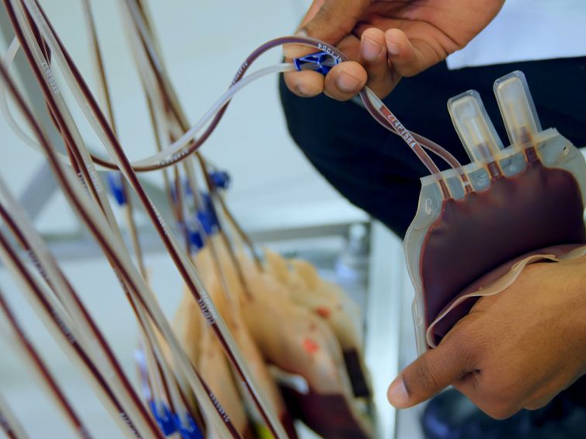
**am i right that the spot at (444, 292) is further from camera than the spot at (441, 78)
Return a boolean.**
False

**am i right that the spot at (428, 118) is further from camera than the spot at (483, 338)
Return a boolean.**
True

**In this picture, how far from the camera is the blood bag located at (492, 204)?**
62.9cm.

